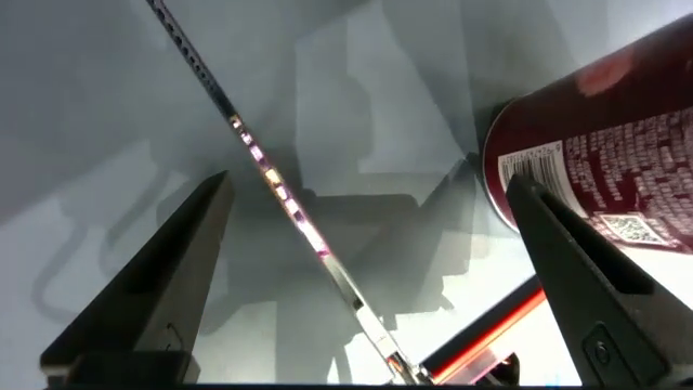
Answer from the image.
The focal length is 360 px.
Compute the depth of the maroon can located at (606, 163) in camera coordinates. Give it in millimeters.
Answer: Looks like 93 millimeters.
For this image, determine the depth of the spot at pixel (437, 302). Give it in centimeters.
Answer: Around 15.4 centimeters.
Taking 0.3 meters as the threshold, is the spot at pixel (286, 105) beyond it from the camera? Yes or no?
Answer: No.
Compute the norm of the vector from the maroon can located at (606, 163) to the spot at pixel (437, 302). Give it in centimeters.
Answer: I get 8.7 centimeters.
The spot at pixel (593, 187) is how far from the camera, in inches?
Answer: 3.9 inches from the camera.
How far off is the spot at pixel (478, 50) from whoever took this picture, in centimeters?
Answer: 15.7 centimeters, roughly.
